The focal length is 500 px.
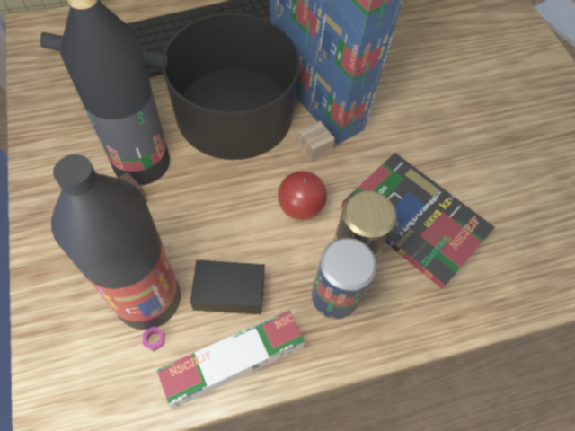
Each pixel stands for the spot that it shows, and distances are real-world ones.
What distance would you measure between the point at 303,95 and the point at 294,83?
110mm

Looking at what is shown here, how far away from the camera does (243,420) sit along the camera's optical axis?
140.3 centimetres

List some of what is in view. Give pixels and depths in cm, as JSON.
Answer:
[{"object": "bottle", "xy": [114, 243], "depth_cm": 44.6}, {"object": "can", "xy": [367, 219], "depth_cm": 60.8}, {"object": "box", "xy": [229, 359], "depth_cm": 60.4}]

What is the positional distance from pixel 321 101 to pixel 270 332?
0.370 meters

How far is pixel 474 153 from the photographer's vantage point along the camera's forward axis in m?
0.816

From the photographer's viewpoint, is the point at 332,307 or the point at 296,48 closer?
the point at 332,307

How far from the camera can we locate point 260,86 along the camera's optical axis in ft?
2.807

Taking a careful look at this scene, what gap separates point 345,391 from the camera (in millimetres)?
1455

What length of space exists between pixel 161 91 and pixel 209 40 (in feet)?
0.392

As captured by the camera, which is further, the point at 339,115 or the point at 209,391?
the point at 339,115

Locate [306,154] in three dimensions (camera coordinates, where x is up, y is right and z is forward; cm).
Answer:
(9.6, 3.0, 78.8)

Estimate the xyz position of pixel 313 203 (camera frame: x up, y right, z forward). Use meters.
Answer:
(0.017, 0.035, 0.691)

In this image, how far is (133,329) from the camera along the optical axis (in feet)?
2.136

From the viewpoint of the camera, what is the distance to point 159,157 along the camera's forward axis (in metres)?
0.727

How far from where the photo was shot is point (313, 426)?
4.609ft

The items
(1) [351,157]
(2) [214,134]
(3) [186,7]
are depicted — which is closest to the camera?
(2) [214,134]

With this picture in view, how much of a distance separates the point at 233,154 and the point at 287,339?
0.304m

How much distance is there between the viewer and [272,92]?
33.48 inches
